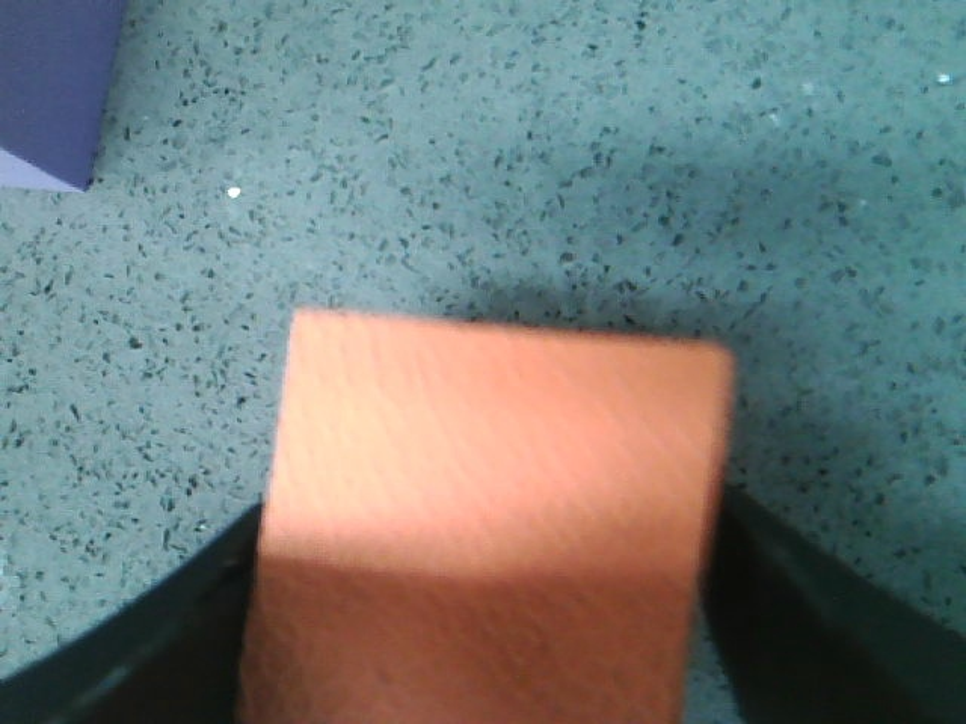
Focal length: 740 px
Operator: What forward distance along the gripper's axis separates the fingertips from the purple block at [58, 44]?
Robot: ~83 mm
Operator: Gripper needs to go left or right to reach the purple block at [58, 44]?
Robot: Left
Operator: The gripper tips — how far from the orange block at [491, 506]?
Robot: ~24 mm
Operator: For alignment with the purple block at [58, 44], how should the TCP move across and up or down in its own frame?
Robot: Left: 98 mm, then up: 75 mm
